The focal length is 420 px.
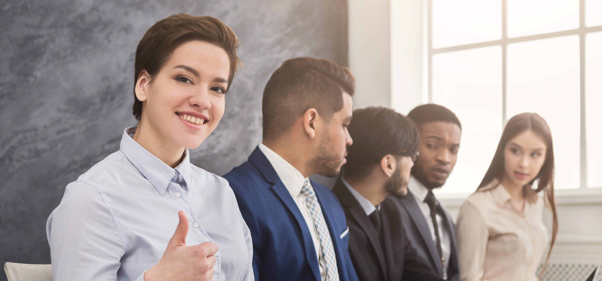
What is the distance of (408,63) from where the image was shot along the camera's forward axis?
3322mm

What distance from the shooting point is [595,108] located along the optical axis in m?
2.95

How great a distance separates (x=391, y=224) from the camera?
222 cm

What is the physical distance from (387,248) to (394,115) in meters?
0.70

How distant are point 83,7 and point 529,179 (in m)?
2.44

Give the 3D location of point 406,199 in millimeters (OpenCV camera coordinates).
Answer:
(609, 341, 2430)

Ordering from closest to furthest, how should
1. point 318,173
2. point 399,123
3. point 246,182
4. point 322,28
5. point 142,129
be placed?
point 142,129, point 246,182, point 318,173, point 399,123, point 322,28

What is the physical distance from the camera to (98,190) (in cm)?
85

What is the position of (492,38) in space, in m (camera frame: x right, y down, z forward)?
(1.53, -0.81, 3.35)

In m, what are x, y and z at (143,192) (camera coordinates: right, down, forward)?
(-0.35, 0.12, 0.94)

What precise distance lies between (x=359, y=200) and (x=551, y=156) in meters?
1.25

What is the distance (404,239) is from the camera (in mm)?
2188

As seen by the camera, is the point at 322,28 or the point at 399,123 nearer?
the point at 399,123

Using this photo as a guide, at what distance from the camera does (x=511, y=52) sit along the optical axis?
3.24 metres

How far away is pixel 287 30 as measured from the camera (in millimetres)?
2525

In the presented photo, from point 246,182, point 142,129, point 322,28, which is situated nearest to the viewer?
point 142,129

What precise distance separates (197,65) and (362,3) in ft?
7.95

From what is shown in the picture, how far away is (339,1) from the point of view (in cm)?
314

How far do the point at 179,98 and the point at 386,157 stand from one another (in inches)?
54.3

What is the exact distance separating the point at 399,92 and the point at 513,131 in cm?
93

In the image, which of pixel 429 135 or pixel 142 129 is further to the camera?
pixel 429 135

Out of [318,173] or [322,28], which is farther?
[322,28]

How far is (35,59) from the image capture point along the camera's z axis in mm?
1257
